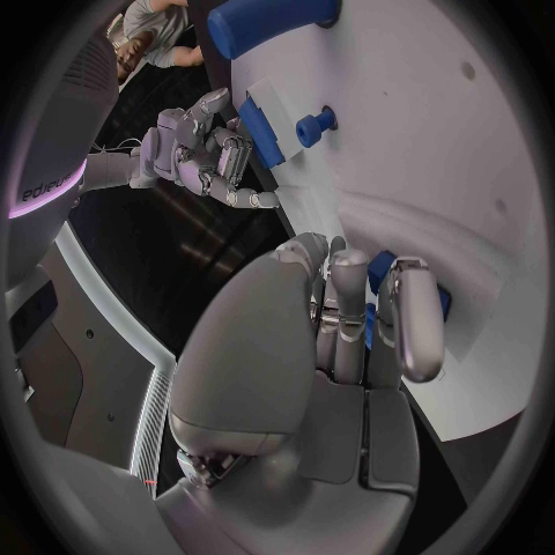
Estimate how far from the lens point (325, 123) is. I need it in cm.
6.7cm.
Would you say point (331, 213) lies more than 30cm from where the camera is? Yes or no?
No.
Which one is closer up, point (338, 184) or point (296, 150)?
Point (338, 184).
Need depth of point (287, 123) from the camera. I need it in cm.
12.1cm.
How much distance separates the camera from point (374, 282), in cm?
9.3cm.
